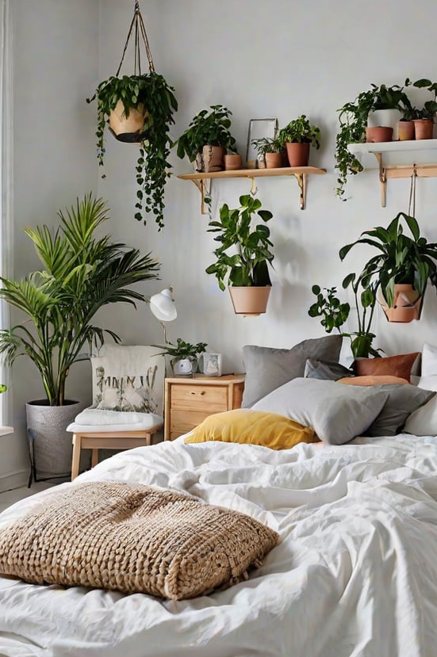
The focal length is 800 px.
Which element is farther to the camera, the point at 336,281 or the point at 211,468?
the point at 336,281

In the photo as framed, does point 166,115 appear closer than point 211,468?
No

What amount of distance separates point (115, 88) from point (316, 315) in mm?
1687

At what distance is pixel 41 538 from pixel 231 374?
274cm

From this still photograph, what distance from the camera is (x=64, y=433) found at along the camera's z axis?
14.4 ft

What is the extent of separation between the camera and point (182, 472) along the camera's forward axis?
2.71 metres

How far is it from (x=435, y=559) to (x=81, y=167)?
3.61 m

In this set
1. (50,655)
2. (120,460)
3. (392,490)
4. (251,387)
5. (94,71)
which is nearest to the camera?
(50,655)

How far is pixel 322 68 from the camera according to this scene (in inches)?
177

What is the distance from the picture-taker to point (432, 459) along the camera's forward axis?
9.41ft

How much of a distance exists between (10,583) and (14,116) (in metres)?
3.01

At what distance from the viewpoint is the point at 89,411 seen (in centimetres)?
428

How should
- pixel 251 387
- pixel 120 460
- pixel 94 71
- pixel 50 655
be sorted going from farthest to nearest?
pixel 94 71, pixel 251 387, pixel 120 460, pixel 50 655

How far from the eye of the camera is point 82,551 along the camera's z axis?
2.01 meters

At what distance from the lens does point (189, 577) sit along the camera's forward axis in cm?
189

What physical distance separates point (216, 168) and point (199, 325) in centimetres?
95

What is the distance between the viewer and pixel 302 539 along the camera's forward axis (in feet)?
7.13

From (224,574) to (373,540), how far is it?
15.4 inches

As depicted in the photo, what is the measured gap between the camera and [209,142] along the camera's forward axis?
460cm

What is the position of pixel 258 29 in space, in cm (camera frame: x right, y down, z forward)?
(24, -174, 465)

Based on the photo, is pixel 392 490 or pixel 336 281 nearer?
pixel 392 490

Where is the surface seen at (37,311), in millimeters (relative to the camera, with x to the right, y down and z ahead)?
(-952, -88, 4200)

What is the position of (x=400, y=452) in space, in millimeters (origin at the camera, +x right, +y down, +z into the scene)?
(687, 468, 2996)
